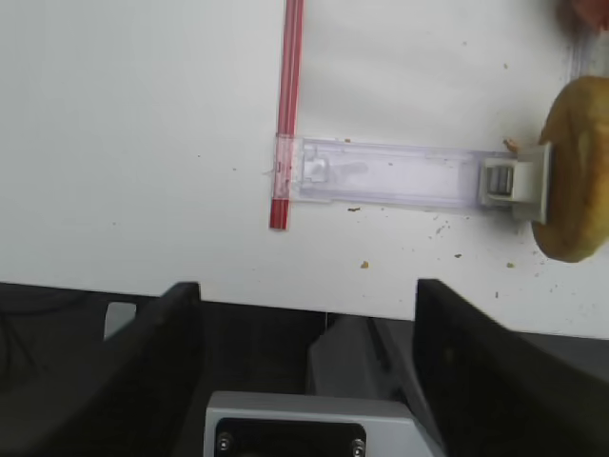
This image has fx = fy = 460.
Taken left-right from the claw, the red strip at <290, 28> is located 8 mm to the left.
The remaining forward travel before the fingers are even with the red strip at <290, 28> is 189 mm.
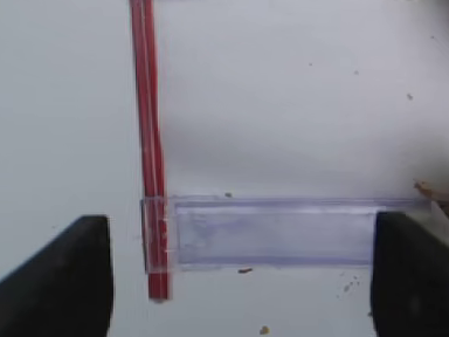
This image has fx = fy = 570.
Taken left-right from the claw, the red strip at <156, 178> is located 41 mm to the left.
The remaining forward travel before the fingers are even with the red strip at <156, 178> is 153 mm.
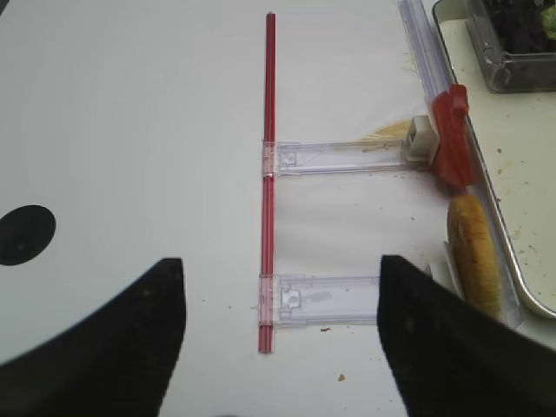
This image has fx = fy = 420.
Taken left-right from the claw, the red strip at <269, 197> is located 7 mm to the left.
The remaining forward travel before the fingers are even with the red strip at <269, 197> is 253 mm.
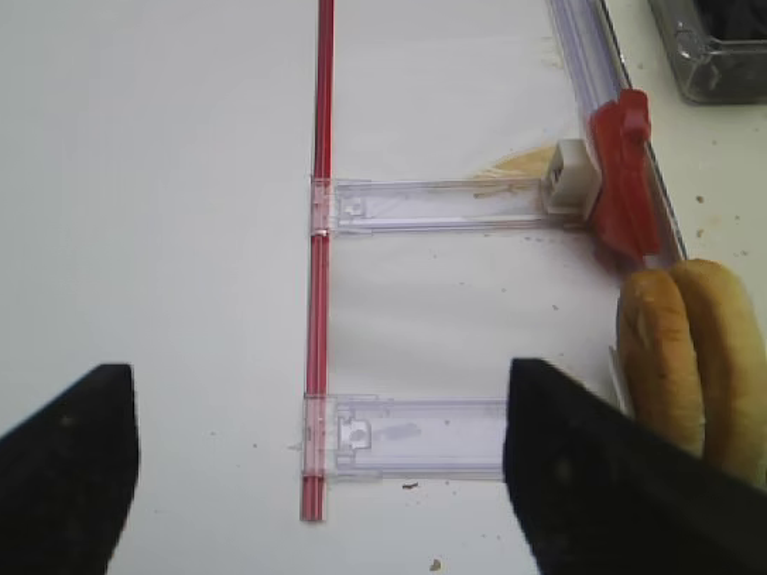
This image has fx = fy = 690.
The remaining forward travel before the fingers are even with the red strip at <317, 359> is 208 mm.
